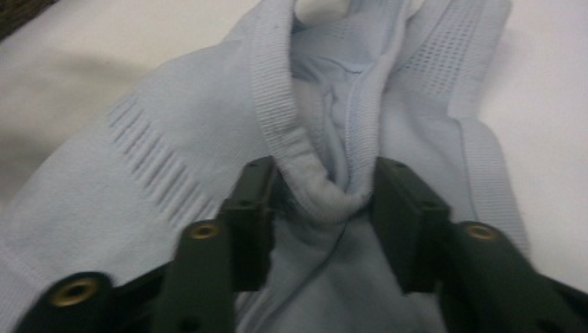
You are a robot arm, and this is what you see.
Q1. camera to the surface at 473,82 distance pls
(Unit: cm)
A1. 16.4 cm

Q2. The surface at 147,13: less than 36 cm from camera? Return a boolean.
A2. true

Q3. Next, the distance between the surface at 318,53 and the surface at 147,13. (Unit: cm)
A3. 19.7 cm

